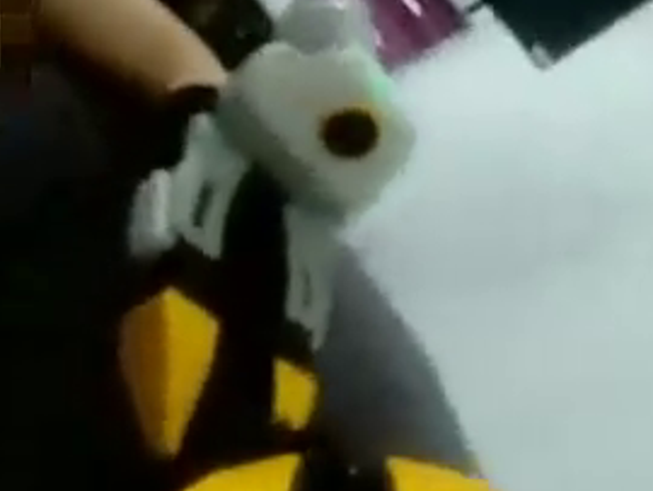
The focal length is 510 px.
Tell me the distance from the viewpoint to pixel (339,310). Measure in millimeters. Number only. 498
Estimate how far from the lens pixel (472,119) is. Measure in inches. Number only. 60.6
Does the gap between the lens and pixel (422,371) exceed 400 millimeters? yep
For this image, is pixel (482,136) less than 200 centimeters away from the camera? yep
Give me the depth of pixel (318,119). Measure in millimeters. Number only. 202
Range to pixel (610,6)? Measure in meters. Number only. 0.597
